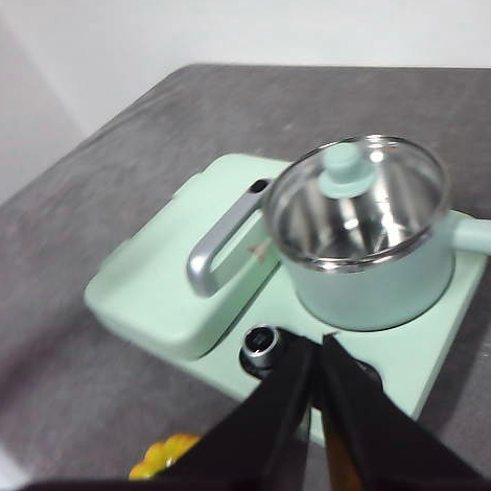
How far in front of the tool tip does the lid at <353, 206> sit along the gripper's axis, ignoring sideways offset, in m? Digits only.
0.291

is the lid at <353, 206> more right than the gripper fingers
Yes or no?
Yes

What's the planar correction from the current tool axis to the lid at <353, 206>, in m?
0.034 right, then 0.051 down

